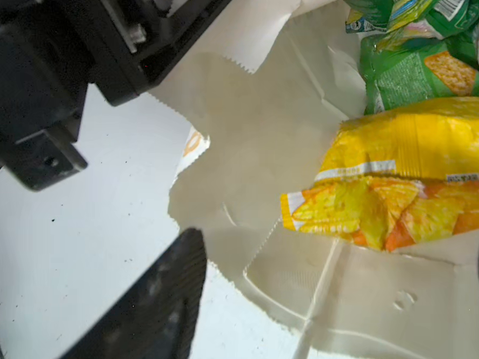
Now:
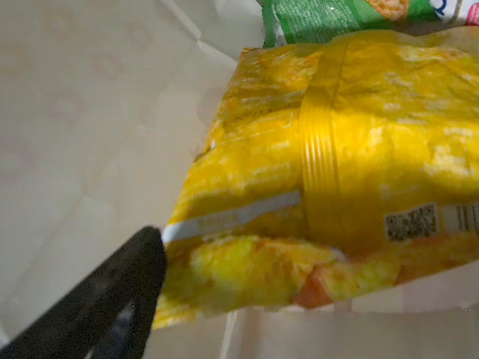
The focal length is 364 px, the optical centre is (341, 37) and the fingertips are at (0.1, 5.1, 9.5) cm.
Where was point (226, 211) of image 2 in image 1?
[352, 167]
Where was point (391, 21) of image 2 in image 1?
[459, 95]
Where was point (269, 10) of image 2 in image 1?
[372, 84]
